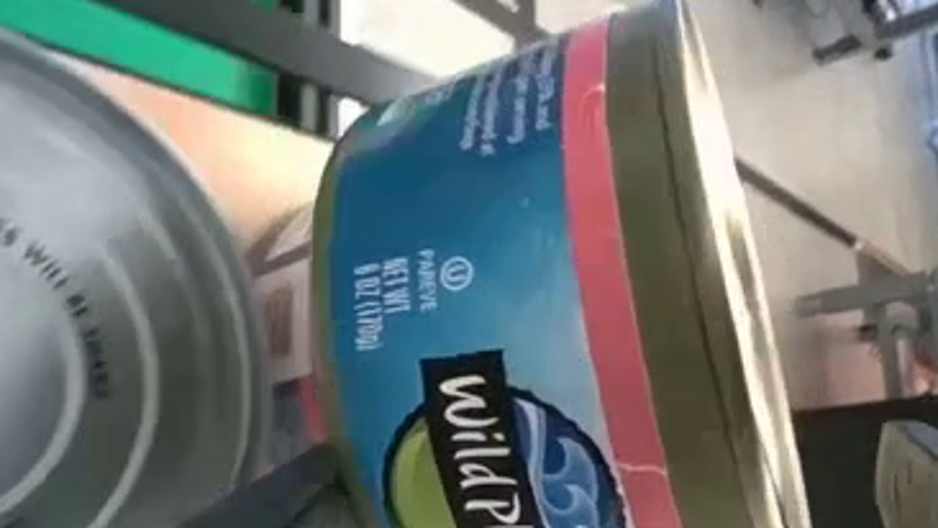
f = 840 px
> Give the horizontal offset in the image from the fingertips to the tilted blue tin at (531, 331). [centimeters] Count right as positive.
-1.5
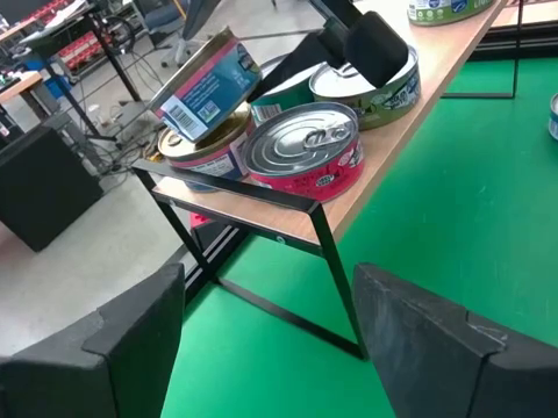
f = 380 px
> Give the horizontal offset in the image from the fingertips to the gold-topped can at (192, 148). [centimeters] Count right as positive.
-4.5
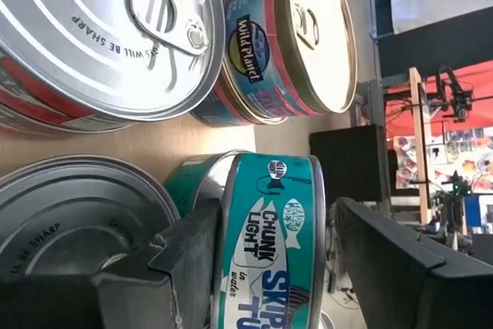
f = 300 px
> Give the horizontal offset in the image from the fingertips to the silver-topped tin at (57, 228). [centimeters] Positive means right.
-7.3
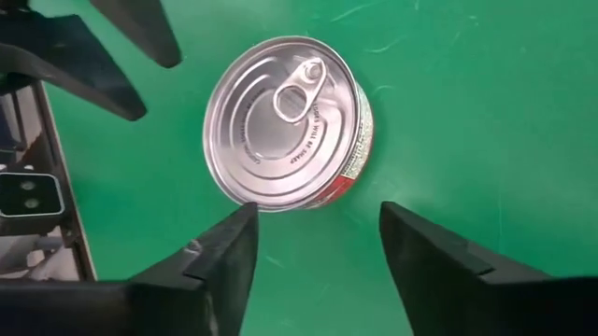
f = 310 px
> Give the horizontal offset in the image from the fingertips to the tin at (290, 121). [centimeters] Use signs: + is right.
-1.4
